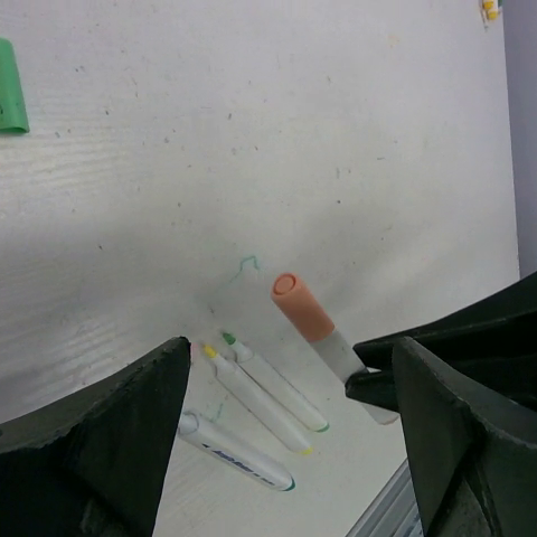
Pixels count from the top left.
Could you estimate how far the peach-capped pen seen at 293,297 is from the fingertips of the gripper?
approx. 16 mm
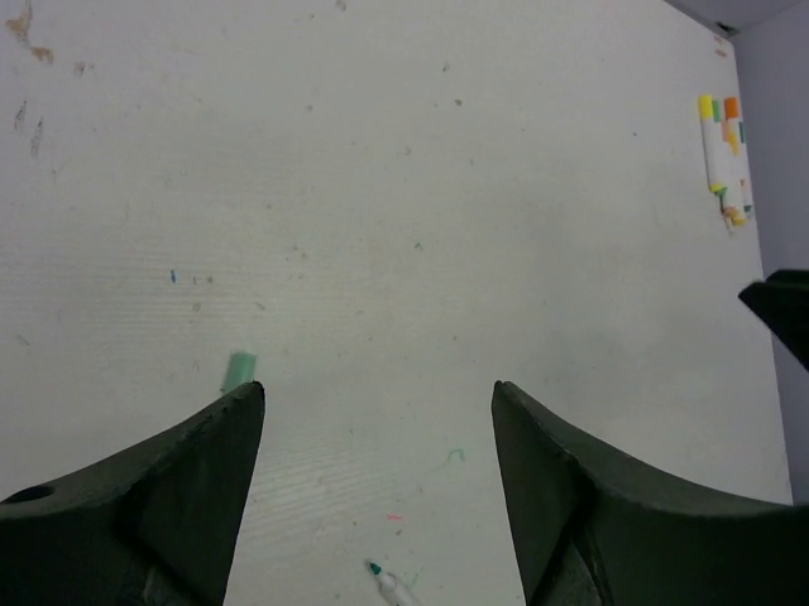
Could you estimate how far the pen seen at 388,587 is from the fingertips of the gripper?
approx. 212 mm
